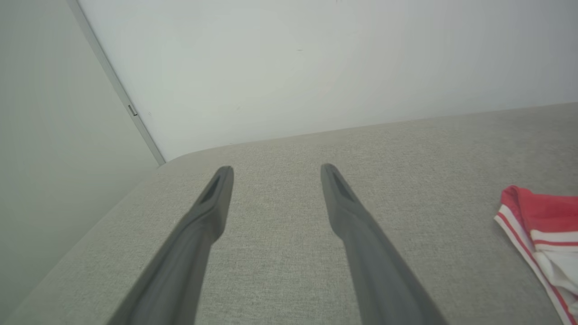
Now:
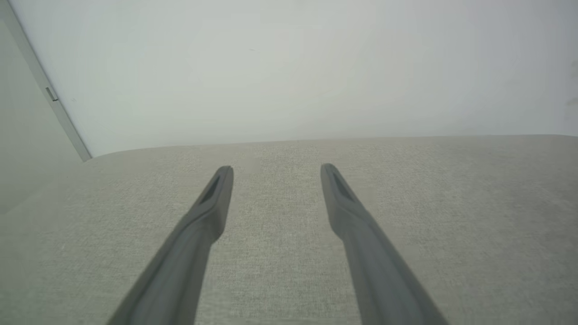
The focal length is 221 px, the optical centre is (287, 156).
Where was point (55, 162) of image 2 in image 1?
[139, 167]
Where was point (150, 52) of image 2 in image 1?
[210, 64]
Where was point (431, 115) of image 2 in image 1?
[485, 91]
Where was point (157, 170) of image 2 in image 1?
[232, 162]
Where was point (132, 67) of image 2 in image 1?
[196, 79]
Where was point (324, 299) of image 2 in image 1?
[401, 248]
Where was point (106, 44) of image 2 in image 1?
[174, 62]
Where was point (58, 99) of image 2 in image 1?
[137, 114]
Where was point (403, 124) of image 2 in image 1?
[455, 104]
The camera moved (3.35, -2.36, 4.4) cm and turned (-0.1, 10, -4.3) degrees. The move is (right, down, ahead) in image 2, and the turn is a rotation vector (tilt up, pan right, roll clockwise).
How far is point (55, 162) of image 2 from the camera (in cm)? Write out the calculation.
In image 1: (139, 167)
Lens distortion: too large to triangulate
Estimated depth: about 58.4 cm
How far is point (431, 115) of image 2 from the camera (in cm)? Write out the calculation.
In image 1: (485, 91)
Lens distortion: too large to triangulate
Estimated depth: about 57.7 cm
